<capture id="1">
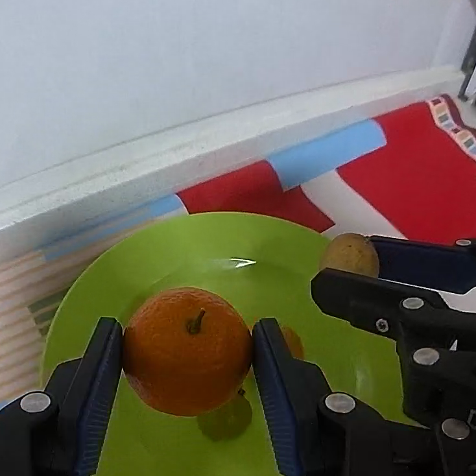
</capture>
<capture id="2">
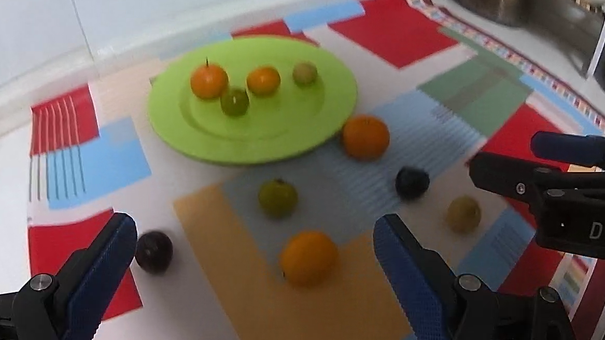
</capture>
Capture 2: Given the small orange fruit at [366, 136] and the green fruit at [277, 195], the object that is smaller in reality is the green fruit.
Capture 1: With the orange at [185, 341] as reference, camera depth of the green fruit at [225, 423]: farther.
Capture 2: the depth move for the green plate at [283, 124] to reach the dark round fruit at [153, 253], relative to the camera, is closer
